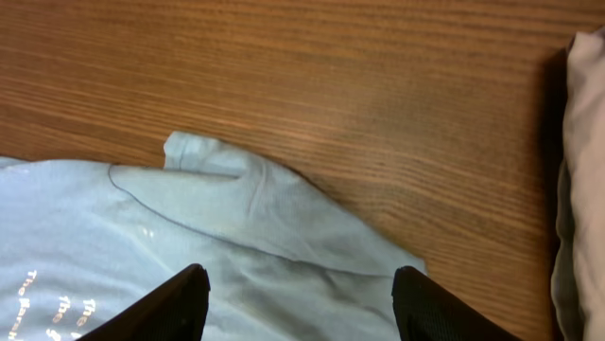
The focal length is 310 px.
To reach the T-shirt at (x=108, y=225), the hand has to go left.
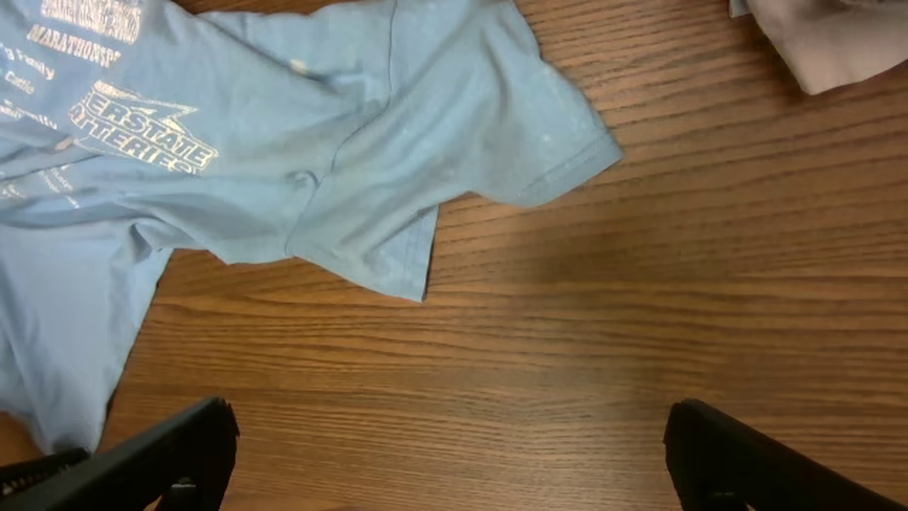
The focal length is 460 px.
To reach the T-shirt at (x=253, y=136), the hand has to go left.
